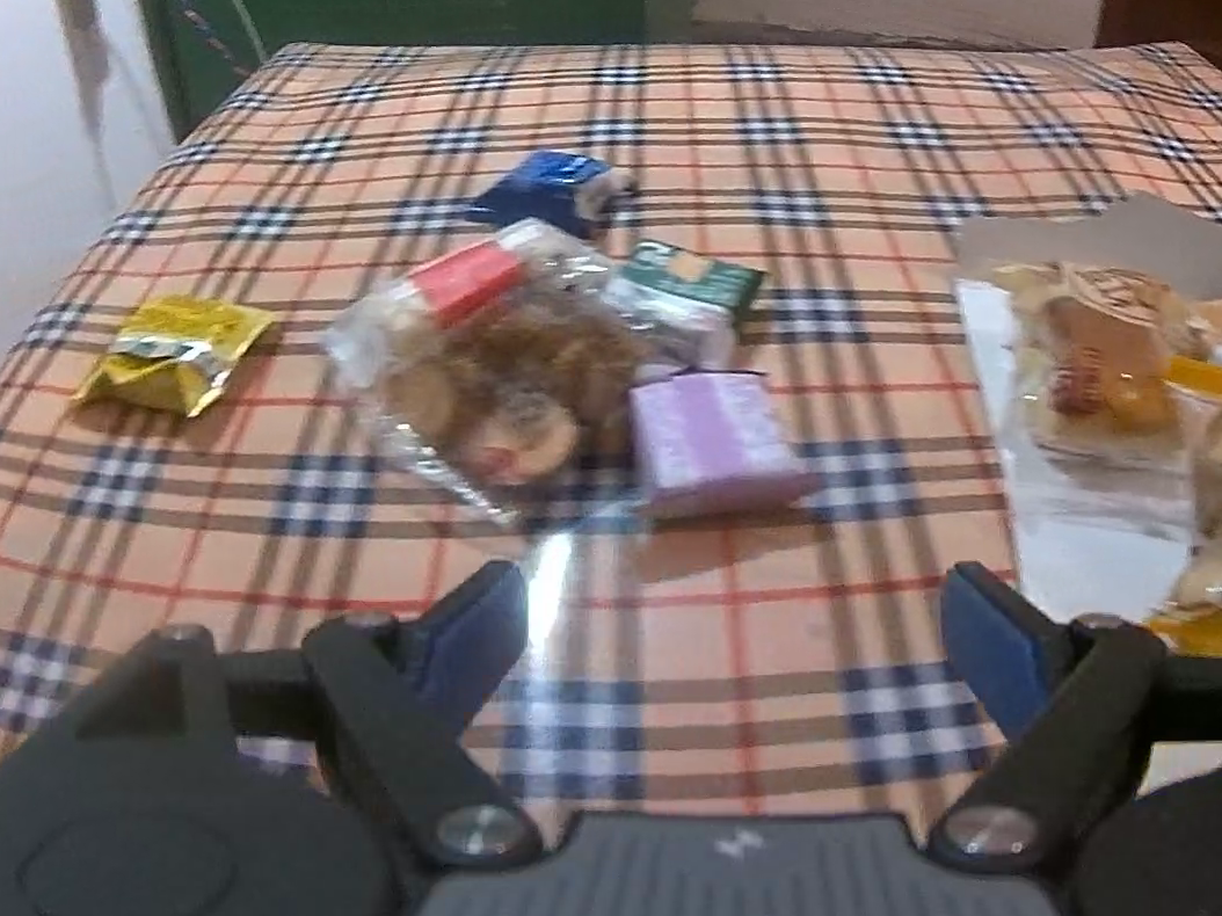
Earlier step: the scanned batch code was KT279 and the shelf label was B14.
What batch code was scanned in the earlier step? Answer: The scanned batch code was KT279.
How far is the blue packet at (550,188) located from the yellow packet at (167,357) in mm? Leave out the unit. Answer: 200
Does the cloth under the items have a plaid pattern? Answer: Yes, it does.
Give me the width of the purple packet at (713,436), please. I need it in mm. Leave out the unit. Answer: 51
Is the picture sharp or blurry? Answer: The picture is somewhat blurry, with soft detail on the packets.
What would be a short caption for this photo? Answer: Gripper facing assorted packets on checked cloth
